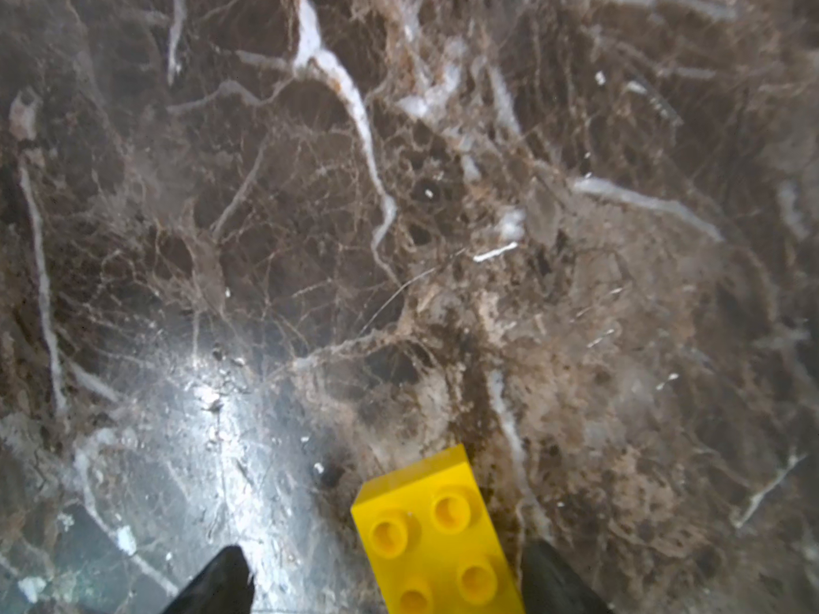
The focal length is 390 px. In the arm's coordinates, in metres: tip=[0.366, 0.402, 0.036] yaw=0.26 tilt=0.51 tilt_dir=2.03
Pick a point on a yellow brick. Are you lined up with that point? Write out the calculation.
Yellow brick: pixel (443, 575)
Going straight down, the gripper lands at: (386, 566)
Gap right in the picture ≈ 0.013 m
Gap up in the picture ≈ 0.000 m
Picture right, in the arm's axes = (cos(yaw), sin(yaw)) = (cos(0.26), sin(0.26)) = (0.966, 0.257)
Picture up, in the arm's axes = (-sin(yaw), cos(yaw)) = (-0.257, 0.966)
Move = gap right × picture right + gap up × picture up = 0.013 × (0.966, 0.257) + 0.000 × (-0.257, 0.966) = (0.013, 0.003) m
New position = tip + move = (0.366, 0.402) + (0.013, 0.003) = (0.379, 0.405) m
Distance to move = √(0.013² + 0.003²) = 0.013 m
Lined up (within 0.02 m)? 0.013 < 0.02, so yes
